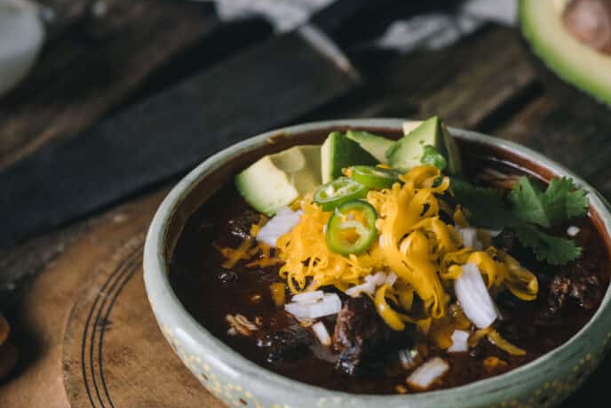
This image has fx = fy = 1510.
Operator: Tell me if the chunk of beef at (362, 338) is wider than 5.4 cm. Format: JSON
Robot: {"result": false}
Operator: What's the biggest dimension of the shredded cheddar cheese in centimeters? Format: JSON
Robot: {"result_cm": 8.5}
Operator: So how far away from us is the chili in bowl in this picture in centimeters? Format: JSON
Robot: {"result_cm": 48.9}
